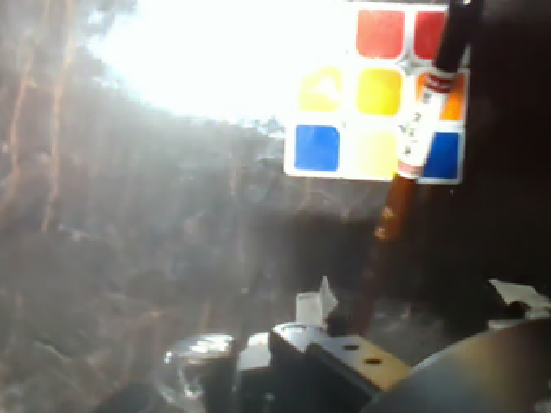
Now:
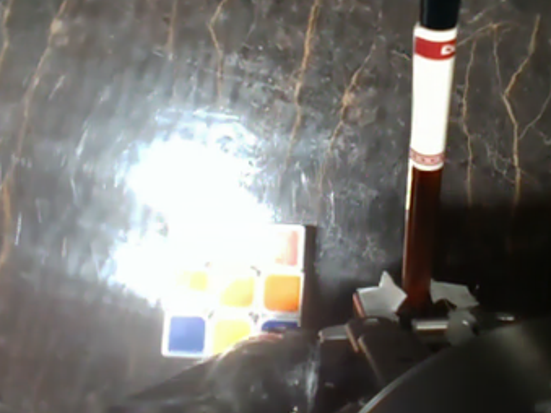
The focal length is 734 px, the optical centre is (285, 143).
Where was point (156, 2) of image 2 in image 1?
out of view
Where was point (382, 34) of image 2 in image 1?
out of view
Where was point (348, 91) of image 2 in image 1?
out of view
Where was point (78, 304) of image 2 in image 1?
[165, 115]
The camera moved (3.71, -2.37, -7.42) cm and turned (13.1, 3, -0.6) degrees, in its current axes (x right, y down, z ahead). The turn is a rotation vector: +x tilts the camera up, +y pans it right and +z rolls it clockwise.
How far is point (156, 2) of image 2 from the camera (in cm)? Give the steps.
Match in image 1: out of view, so can't triangulate
Estimated depth ≈ 36.3 cm
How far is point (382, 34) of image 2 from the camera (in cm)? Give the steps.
Match in image 1: out of view, so can't triangulate
Estimated depth ≈ 36.0 cm
